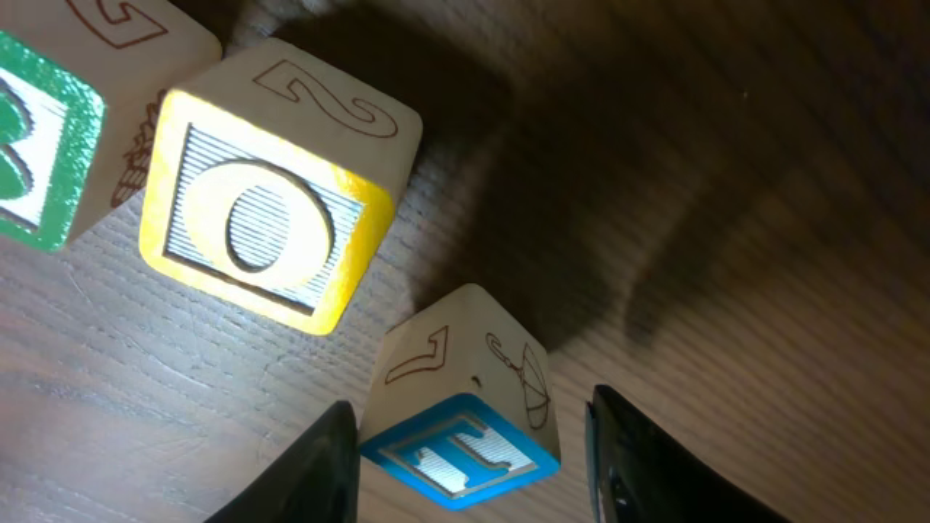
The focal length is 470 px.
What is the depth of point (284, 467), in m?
0.069
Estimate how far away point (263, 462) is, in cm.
15.3
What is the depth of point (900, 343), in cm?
10.9
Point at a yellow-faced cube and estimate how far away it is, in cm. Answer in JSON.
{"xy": [282, 157], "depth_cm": 5.8}
